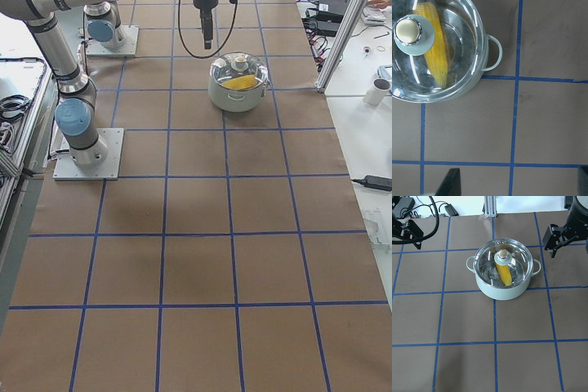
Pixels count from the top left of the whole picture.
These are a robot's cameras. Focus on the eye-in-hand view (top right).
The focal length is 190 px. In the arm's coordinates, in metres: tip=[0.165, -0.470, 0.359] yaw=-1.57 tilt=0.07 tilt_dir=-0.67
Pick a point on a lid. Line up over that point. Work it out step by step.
Lid: pixel (410, 31)
Going straight down, the gripper lands at: (502, 116)
Offset right in the image ≈ -0.149 m
Offset up in the image ≈ 0.162 m
Image right, in the arm's axes = (cos(yaw), sin(yaw)) = (cos(-1.57), sin(-1.57)) = (0.001, -1.000)
Image up, in the arm's axes = (-sin(yaw), cos(yaw)) = (1.000, 0.001)
Move = offset right × image right + offset up × image up = -0.149 × (0.001, -1.000) + 0.162 × (1.000, 0.001) = (0.162, 0.149) m
Target = tip + move = (0.165, -0.470) + (0.162, 0.149) = (0.327, -0.321) m
Distance to move = √(0.162² + 0.149²) = 0.220 m
Lined up before moving (within 0.02 m)? 0.220 ≥ 0.02, so no
